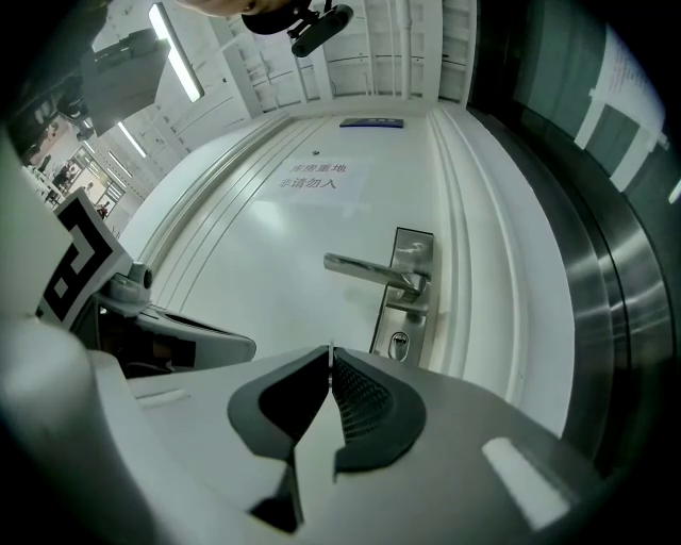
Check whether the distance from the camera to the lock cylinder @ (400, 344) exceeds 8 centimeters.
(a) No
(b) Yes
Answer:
b
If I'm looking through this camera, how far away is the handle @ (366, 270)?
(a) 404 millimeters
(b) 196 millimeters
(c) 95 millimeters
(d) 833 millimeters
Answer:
b
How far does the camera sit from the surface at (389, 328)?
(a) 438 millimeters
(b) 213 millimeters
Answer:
b
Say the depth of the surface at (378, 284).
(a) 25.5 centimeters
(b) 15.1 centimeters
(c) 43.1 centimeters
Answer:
a
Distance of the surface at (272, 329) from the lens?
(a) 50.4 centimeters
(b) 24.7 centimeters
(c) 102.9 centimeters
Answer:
b
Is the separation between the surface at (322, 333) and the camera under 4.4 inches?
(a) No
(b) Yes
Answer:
a
